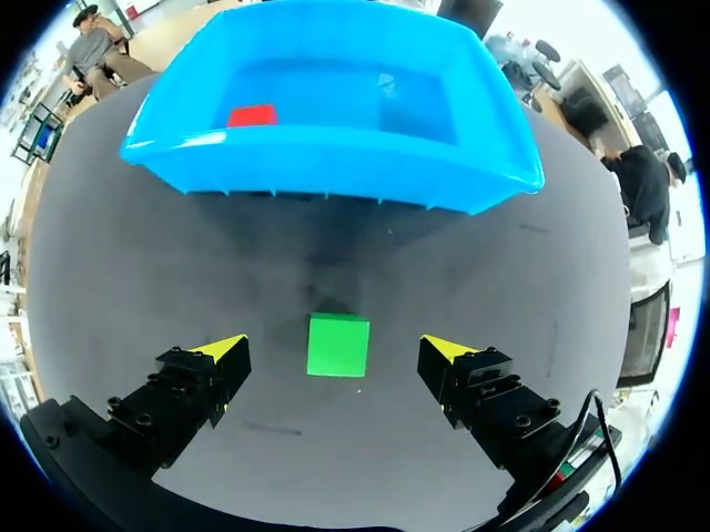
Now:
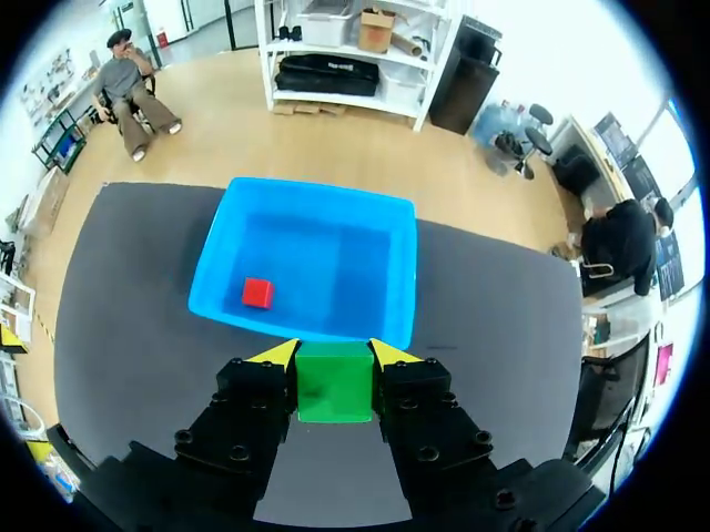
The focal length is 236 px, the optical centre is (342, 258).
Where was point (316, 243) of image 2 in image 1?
[340, 77]
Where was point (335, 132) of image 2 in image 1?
hidden
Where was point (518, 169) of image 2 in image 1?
[525, 101]
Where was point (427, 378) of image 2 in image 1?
on the gripper
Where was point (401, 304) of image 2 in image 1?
[499, 126]
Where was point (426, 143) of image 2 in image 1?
hidden
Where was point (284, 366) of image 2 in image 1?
on the gripper
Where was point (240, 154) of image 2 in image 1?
hidden
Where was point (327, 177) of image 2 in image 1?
hidden
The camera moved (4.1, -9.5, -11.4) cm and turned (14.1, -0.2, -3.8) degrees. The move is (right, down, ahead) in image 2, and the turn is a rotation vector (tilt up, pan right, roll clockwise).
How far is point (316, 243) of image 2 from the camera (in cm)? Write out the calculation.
Match in image 1: (340, 77)
Lens distortion: too large to triangulate
Estimated depth ≈ 31.1 cm
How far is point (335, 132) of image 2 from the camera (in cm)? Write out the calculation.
Match in image 1: hidden, so can't triangulate
Estimated depth ≈ 141.1 cm
